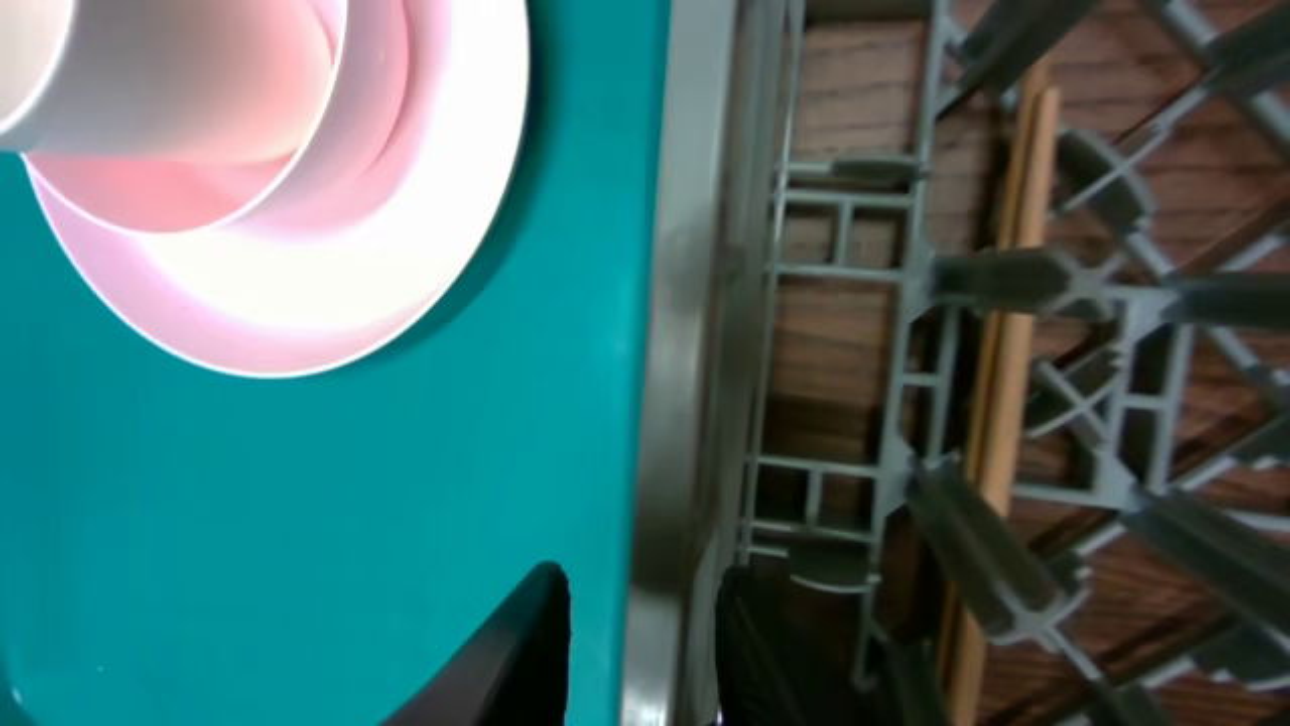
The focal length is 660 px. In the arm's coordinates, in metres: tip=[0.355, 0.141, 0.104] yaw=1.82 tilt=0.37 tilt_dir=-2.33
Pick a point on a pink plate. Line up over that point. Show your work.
Pink plate: pixel (267, 301)
Going straight down, the gripper lands at: (649, 574)
Offset right in the image ≈ -0.151 m
Offset up in the image ≈ 0.039 m
Image right, in the arm's axes = (cos(yaw), sin(yaw)) = (cos(1.82), sin(1.82)) = (-0.247, 0.969)
Image up, in the arm's axes = (-sin(yaw), cos(yaw)) = (-0.969, -0.247)
Move = offset right × image right + offset up × image up = -0.151 × (-0.247, 0.969) + 0.039 × (-0.969, -0.247) = (0.000, -0.156) m
New position = tip + move = (0.355, 0.141) + (0.000, -0.156) = (0.355, -0.015) m
Distance to move = √(0.000² + (-0.156)²) = 0.156 m
Lined up before moving (within 0.02 m)? 0.156 ≥ 0.02, so no
